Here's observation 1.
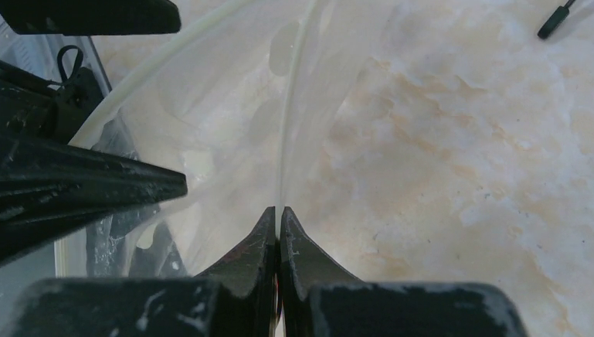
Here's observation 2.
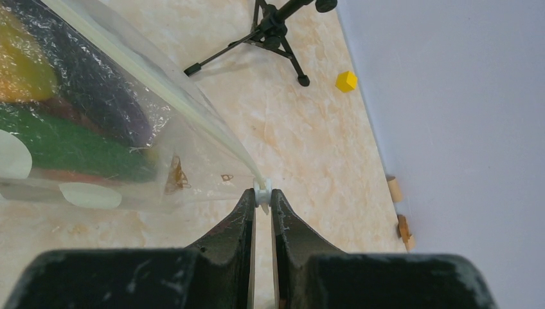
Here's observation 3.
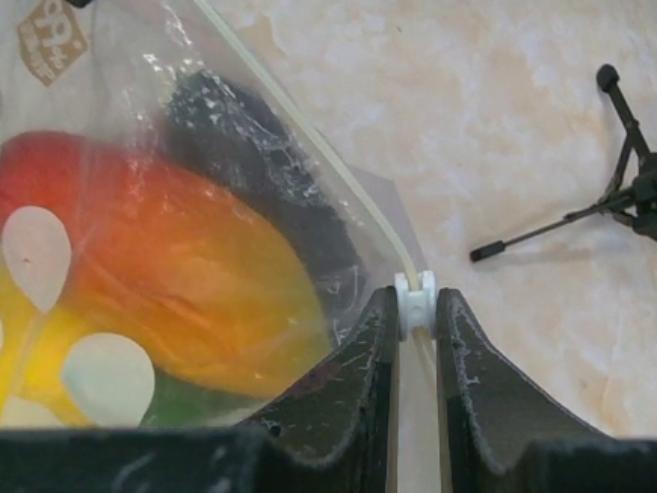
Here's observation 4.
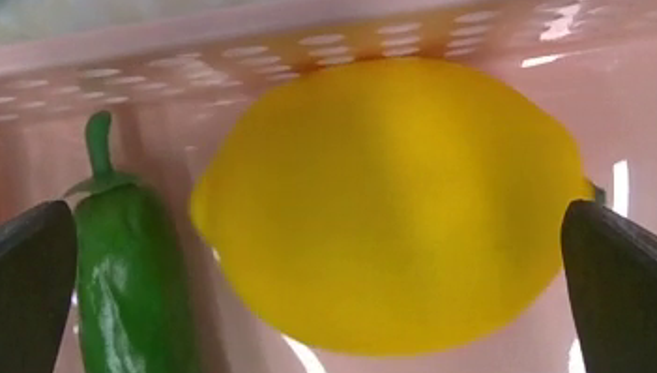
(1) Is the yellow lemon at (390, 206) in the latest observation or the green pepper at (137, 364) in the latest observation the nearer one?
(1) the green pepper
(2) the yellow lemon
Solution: 2
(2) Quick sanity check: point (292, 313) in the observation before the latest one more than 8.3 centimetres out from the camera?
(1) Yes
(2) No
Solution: 1
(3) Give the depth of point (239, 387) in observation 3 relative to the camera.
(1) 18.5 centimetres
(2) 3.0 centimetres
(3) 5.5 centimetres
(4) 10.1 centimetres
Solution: 1
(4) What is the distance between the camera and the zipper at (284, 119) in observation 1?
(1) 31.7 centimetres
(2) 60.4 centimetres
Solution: 1
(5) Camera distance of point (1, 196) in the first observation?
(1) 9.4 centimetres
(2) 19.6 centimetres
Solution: 1
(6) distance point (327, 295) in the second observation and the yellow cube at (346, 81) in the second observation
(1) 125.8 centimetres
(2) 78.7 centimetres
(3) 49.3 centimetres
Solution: 3
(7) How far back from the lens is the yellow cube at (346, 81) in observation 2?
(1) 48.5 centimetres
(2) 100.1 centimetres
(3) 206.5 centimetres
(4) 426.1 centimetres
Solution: 1
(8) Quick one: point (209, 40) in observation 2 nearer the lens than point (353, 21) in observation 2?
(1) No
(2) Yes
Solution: 2
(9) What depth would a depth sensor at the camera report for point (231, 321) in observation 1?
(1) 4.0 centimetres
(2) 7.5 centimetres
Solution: 1
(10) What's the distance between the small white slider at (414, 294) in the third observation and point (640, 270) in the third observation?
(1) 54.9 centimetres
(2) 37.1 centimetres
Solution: 2
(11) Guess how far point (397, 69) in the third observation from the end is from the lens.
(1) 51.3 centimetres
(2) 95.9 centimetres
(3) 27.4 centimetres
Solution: 1
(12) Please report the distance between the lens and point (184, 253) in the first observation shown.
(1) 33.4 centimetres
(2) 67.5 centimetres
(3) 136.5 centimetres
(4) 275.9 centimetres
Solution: 1
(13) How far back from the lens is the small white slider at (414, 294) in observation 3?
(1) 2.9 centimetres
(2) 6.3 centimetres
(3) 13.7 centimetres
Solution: 3
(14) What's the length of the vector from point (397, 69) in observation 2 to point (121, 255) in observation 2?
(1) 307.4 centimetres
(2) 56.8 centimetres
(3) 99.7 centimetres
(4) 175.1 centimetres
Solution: 2
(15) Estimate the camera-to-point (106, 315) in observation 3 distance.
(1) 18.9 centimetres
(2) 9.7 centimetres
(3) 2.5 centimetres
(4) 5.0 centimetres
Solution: 1
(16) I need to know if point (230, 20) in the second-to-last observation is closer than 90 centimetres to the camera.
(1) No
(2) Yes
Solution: 2
